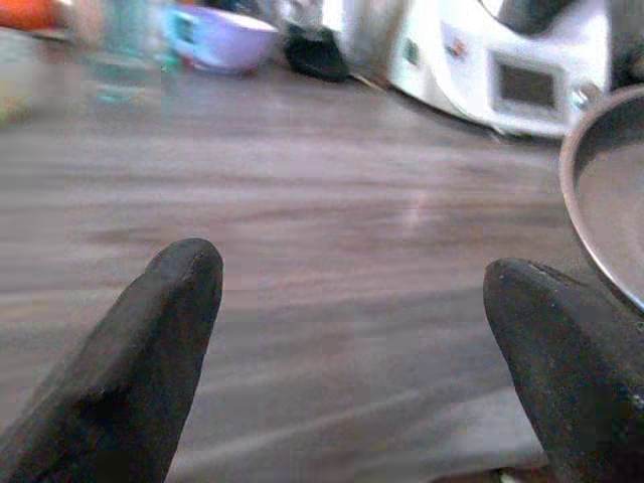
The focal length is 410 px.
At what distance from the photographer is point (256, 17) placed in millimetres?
579

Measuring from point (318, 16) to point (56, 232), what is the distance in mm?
556

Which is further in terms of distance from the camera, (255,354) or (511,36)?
(511,36)

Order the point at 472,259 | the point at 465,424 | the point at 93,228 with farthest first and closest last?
the point at 472,259, the point at 93,228, the point at 465,424

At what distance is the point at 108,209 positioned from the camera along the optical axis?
0.693 feet

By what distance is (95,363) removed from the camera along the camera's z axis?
58 mm

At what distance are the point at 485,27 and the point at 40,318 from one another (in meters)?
0.564

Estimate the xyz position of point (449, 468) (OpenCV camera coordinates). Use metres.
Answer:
(0.039, 0.072, 0.129)

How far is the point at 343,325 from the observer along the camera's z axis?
0.169 metres

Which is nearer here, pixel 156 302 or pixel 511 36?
pixel 156 302

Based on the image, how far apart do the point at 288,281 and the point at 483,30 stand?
1.589 ft

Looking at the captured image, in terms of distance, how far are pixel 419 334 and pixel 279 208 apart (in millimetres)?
113

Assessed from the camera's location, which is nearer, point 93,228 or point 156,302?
point 156,302

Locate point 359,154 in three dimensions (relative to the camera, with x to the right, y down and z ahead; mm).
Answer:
(29, -74, 346)

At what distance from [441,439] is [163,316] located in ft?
0.353

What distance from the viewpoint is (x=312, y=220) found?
9.32 inches

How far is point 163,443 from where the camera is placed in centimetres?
6.9

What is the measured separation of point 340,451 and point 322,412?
0.014 meters

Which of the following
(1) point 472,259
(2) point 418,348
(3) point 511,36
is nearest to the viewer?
(2) point 418,348

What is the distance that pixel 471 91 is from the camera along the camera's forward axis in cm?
50.3

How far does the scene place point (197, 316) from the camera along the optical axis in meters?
0.082

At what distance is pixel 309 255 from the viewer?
207 mm

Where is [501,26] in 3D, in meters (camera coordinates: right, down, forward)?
(0.224, -0.275, 0.517)
